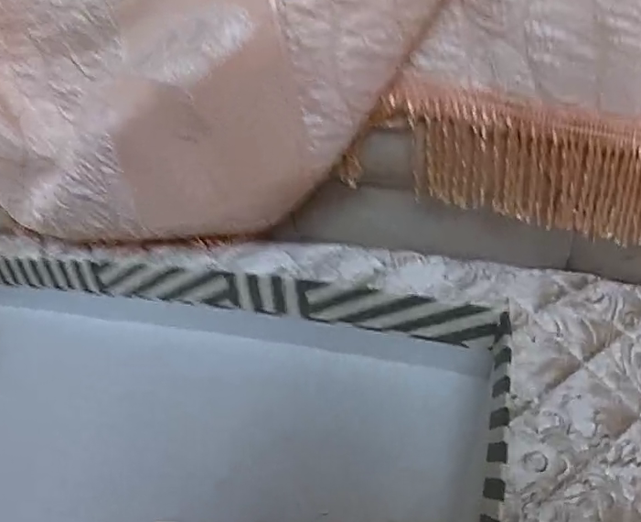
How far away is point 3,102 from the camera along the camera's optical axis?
0.296 meters

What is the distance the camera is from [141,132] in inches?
10.42

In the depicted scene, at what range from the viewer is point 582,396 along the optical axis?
20.6cm

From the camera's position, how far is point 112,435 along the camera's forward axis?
8.19 inches

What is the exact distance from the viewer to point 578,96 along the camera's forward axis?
0.203m

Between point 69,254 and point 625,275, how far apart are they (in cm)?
32.9

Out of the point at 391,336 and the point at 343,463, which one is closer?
the point at 343,463

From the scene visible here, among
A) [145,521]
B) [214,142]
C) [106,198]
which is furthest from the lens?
[106,198]

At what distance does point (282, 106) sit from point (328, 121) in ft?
0.069

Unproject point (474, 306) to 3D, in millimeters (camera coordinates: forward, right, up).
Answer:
(197, 55, -15)

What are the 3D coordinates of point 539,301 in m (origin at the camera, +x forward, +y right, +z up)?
(0.251, 0.103, -0.015)

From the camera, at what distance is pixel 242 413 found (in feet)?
0.693

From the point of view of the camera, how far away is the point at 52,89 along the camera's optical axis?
0.301 metres

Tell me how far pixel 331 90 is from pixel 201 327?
11.8cm

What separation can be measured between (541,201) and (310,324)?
0.378 feet

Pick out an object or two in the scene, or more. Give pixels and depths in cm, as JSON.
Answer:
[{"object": "shallow white tray", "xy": [210, 358], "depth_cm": 23.6}]

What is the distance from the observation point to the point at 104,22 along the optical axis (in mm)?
266

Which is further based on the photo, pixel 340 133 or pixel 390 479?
pixel 340 133
